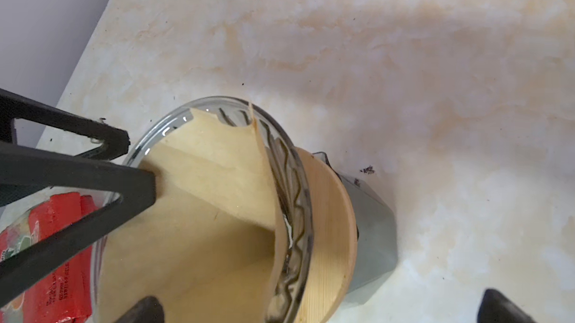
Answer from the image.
measured fingertip distance to the round wooden collar at (330, 242) (metres) = 0.067
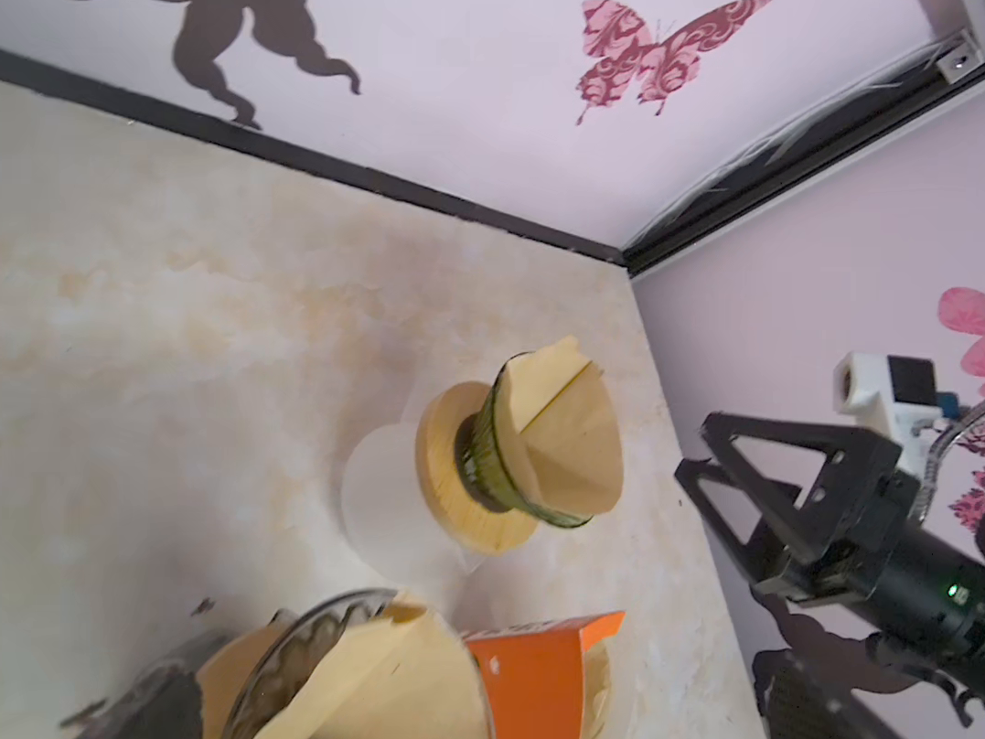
measured fingertip distance to the filter at (562, 442) (metres) = 0.282
